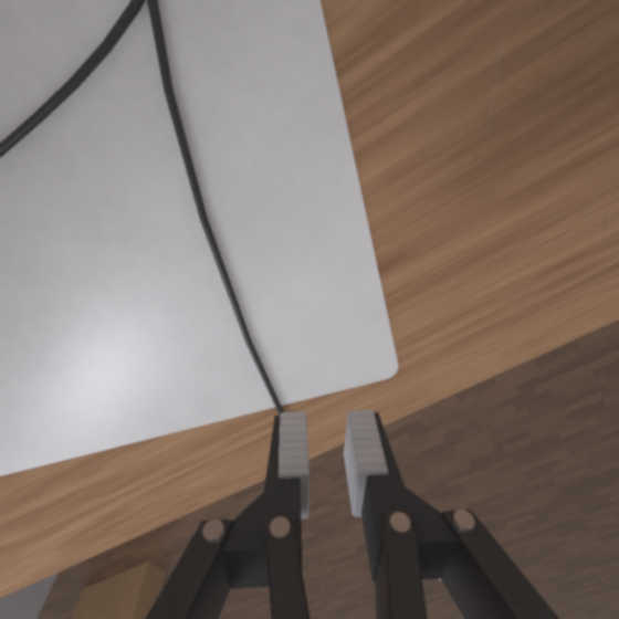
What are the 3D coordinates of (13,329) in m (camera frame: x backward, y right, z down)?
(-0.188, -0.147, 0.010)

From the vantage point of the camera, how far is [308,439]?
0.242 m

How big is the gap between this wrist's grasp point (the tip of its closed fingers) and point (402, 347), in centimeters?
9.7

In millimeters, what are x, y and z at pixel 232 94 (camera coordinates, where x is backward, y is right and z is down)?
(-141, -29, -80)

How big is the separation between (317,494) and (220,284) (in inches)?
56.31

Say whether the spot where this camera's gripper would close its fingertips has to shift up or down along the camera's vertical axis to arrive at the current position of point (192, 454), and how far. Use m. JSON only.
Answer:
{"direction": "down", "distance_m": 0.052}

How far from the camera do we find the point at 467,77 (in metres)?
0.143

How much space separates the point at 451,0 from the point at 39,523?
1.255 feet

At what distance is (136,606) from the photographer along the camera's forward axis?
1.460m

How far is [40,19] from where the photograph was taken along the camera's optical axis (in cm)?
12.7

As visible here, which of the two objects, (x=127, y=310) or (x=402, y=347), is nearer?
(x=127, y=310)

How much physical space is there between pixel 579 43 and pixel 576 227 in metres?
0.074

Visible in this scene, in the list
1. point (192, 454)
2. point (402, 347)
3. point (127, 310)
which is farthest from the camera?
point (192, 454)

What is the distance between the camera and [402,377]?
0.718ft

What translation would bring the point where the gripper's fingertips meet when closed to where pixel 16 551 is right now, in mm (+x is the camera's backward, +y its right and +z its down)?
(-164, -228, 143)

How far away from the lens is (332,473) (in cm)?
136.3

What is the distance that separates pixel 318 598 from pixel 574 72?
228.2cm

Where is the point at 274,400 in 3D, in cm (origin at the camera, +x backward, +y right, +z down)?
(-21.7, -2.0, 5.2)

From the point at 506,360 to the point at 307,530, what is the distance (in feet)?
5.212

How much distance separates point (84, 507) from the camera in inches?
10.46

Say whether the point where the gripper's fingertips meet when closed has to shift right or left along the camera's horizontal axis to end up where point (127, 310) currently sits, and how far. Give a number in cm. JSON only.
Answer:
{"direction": "left", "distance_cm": 9.4}

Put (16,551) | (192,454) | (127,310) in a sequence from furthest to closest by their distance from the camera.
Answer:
(16,551), (192,454), (127,310)

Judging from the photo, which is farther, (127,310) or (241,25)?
(127,310)

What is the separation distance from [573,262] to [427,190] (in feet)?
0.282

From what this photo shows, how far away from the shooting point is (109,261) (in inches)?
6.79

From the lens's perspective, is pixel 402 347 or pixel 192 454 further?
pixel 192 454

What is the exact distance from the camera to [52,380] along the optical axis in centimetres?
20.6
